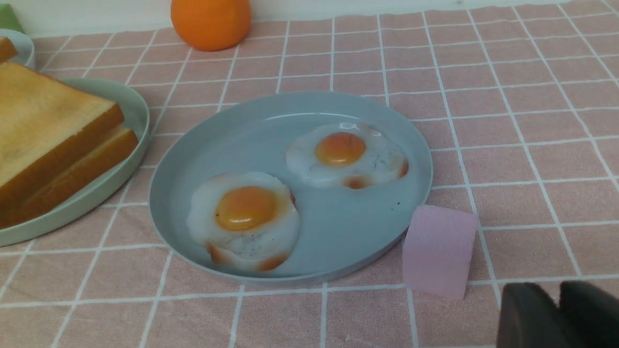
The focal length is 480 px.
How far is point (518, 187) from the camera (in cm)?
32.5
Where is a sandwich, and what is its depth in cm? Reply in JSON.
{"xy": [48, 140], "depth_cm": 32.1}
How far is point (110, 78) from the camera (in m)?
0.461
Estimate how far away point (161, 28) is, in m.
0.532
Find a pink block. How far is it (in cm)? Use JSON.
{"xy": [439, 248], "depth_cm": 24.9}
